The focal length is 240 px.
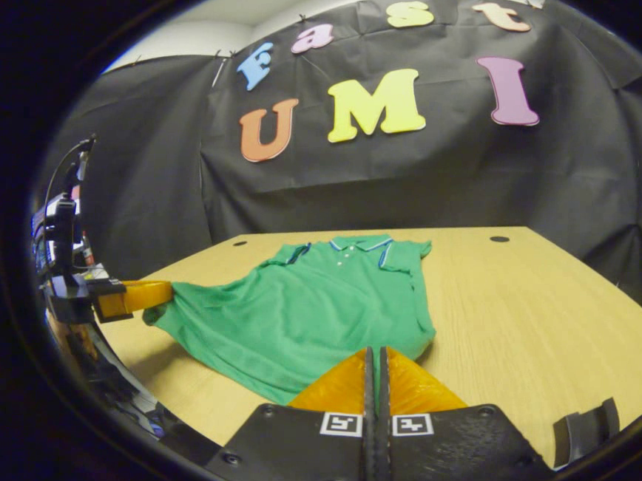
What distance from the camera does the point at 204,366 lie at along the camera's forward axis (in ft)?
0.758

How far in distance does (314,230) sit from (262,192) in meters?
0.285

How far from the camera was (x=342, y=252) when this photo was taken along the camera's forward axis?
0.547m

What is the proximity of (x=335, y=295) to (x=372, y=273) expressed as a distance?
0.314ft

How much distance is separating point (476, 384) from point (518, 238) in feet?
1.657

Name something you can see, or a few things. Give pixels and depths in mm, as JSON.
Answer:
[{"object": "table", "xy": [534, 308], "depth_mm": 207}]

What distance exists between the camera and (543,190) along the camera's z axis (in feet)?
1.503

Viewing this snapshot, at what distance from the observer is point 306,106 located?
0.802 m

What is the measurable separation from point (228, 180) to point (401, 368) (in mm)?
1077

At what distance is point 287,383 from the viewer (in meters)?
0.194

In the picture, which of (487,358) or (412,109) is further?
(412,109)

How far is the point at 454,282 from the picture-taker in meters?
0.335

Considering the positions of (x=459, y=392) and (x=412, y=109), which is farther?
(x=412, y=109)

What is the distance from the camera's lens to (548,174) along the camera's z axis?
1.409 feet

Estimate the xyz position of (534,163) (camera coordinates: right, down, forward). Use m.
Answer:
(0.605, -0.278, 0.449)

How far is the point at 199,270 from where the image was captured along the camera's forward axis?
2.001ft

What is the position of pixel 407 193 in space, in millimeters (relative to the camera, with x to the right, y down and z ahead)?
(264, -168, 687)
